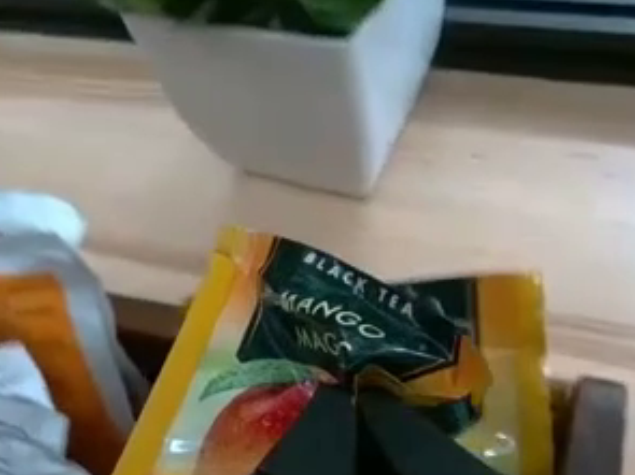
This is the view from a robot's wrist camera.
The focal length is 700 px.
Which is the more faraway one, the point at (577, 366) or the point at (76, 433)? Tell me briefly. The point at (577, 366).
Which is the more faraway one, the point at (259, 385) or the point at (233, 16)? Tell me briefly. The point at (233, 16).
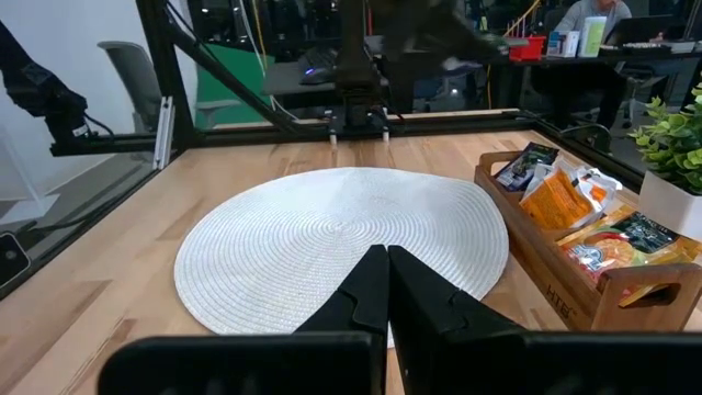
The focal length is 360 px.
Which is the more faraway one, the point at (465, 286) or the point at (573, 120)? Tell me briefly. The point at (573, 120).
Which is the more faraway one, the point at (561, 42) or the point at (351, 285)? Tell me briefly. The point at (561, 42).
